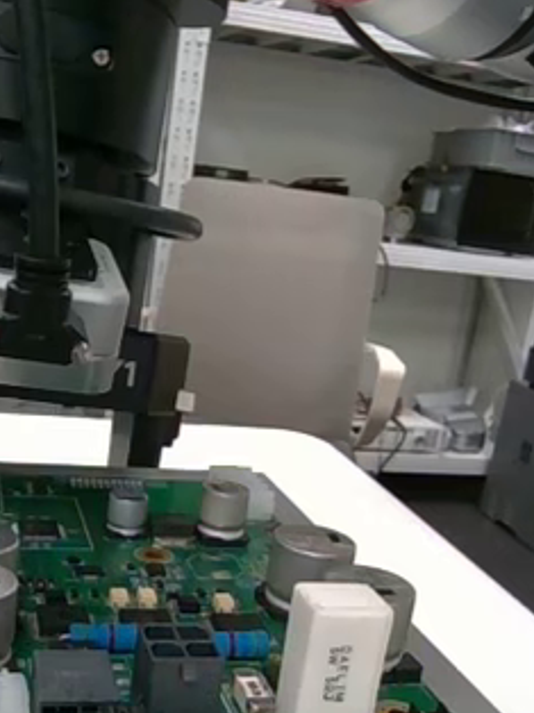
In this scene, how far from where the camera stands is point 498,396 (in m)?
3.464

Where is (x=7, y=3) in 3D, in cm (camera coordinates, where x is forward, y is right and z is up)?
(22.6, -6.4, 8.6)

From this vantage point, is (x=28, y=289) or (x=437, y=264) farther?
(x=437, y=264)

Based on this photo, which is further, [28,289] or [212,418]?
[212,418]

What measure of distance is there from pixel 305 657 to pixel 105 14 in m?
0.177

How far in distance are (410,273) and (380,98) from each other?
633 millimetres

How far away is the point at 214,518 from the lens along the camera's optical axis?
0.737 feet

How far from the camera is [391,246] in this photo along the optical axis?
3.066 m

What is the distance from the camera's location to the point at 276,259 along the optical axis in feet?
6.687

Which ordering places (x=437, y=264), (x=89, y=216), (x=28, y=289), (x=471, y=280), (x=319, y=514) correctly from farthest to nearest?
(x=471, y=280) > (x=437, y=264) > (x=319, y=514) > (x=89, y=216) > (x=28, y=289)

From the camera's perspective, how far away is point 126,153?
9.96 inches

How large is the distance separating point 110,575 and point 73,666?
6.4 cm

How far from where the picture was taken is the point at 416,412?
330.6 cm

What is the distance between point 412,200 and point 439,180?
0.578 feet

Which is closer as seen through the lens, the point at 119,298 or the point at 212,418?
the point at 119,298

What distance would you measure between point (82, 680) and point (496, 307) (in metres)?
3.516

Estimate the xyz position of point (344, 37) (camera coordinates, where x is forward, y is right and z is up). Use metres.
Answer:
(2.803, 0.215, 0.923)

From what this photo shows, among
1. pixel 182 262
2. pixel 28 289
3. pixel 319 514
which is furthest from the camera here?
pixel 182 262

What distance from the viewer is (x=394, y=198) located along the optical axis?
11.287 ft

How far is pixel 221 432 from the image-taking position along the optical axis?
2.957ft

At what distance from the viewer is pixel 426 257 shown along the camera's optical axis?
3.042 metres

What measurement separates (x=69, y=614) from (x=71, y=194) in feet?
0.328

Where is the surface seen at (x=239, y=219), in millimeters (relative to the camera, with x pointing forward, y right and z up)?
(2021, -64, 295)
